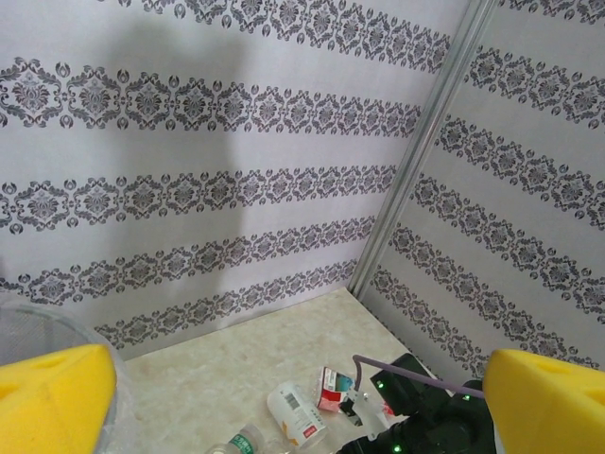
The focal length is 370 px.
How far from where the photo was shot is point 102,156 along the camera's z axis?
18.02 inches

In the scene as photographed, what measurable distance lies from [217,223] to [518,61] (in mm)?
602

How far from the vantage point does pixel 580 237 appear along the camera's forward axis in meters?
0.62

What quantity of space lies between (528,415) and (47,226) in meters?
0.53

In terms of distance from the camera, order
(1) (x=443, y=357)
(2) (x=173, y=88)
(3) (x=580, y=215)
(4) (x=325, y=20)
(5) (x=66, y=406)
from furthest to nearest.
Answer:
1. (1) (x=443, y=357)
2. (3) (x=580, y=215)
3. (4) (x=325, y=20)
4. (2) (x=173, y=88)
5. (5) (x=66, y=406)

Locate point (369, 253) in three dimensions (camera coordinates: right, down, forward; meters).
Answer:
(0.189, 0.062, 0.967)

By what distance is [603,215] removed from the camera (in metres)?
0.59

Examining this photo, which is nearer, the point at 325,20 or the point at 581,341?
the point at 325,20

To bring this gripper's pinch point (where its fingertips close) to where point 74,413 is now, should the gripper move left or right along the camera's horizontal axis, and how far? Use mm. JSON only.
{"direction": "left", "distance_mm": 49}

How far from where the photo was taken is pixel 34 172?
0.42 meters

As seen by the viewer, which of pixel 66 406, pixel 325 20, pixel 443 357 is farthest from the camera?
pixel 443 357

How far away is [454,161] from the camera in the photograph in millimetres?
773

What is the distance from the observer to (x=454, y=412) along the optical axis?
16.64 inches

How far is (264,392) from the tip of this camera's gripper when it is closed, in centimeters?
66.4

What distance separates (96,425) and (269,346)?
0.73 m

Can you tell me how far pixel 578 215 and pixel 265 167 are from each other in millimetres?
533

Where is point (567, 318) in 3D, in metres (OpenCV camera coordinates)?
(0.484, 0.157, 0.655)

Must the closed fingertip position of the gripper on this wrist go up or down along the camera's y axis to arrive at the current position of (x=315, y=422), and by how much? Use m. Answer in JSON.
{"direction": "down", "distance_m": 0.276}

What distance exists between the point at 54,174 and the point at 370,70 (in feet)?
1.66

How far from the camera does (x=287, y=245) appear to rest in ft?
2.55

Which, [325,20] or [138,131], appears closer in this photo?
[138,131]

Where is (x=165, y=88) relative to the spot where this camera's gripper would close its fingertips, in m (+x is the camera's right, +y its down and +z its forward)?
(-0.162, -0.210, 0.365)

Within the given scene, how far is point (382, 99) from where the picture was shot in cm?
69.4

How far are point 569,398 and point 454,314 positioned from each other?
83.4 centimetres

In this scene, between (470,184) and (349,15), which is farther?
(470,184)

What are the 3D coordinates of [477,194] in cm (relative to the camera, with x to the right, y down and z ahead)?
(36.7, -7.2, 74.6)

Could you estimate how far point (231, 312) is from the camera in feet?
2.58
